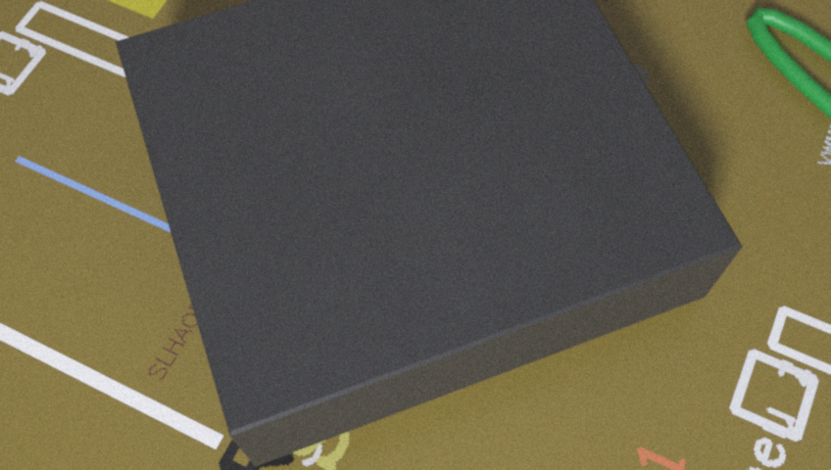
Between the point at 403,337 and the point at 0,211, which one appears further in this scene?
the point at 0,211

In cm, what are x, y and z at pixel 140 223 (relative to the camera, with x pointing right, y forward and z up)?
(-7.9, 25.8, 0.3)

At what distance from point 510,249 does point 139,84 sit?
0.11 metres

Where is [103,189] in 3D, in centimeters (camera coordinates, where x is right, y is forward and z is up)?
(-9.1, 26.3, 1.3)

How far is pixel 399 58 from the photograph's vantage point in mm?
240

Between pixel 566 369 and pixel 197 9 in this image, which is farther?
pixel 197 9

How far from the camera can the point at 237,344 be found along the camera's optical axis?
0.20 metres

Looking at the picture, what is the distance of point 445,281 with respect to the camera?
0.21 metres

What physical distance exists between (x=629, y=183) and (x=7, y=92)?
7.50 inches

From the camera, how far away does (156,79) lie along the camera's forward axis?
23.8cm

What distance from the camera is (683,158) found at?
0.740ft

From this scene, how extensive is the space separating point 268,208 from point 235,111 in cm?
3.0

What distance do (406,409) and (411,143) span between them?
0.225 feet

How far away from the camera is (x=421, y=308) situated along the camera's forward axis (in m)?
0.21

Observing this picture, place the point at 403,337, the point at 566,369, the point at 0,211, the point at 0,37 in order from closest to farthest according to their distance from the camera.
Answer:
the point at 403,337 < the point at 566,369 < the point at 0,211 < the point at 0,37

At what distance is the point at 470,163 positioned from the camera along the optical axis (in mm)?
226

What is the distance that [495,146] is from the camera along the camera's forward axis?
22.8 centimetres

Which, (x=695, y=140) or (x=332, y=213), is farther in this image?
(x=695, y=140)

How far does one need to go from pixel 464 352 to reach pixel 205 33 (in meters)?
0.11

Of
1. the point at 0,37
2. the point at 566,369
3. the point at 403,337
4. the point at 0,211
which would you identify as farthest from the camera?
the point at 0,37

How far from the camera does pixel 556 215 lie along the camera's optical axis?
21.9 cm

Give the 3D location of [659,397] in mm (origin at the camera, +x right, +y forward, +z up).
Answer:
(64, 234, -42)

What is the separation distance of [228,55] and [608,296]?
0.12 meters
